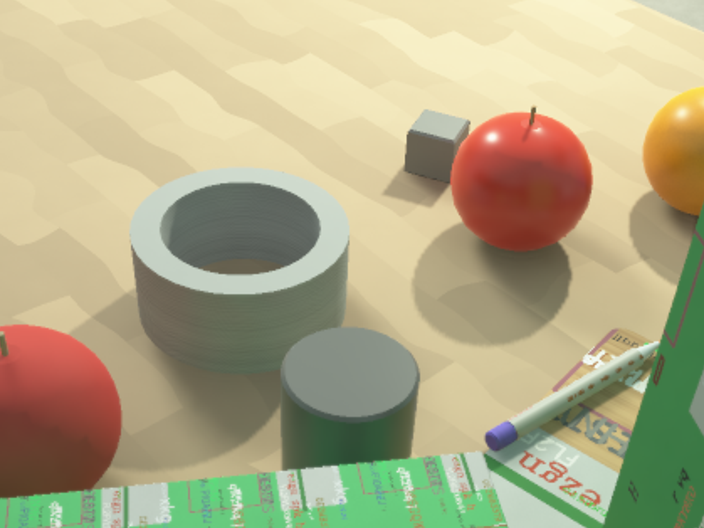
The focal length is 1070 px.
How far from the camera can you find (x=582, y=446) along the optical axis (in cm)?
47.3

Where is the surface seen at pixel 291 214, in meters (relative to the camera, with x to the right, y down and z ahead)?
(-0.031, -0.025, 0.548)

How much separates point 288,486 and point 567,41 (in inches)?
21.26

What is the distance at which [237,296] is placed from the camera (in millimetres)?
475

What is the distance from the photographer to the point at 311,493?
1.149 ft

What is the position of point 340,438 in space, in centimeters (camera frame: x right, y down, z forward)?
(-0.4, 6.2, 37.6)

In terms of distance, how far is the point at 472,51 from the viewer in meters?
0.78

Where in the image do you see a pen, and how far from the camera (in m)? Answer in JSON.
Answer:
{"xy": [567, 397], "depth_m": 0.485}

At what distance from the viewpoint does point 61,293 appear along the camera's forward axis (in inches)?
21.46

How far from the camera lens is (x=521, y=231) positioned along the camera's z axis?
556 millimetres

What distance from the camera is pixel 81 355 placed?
418mm

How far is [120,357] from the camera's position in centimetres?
50.9
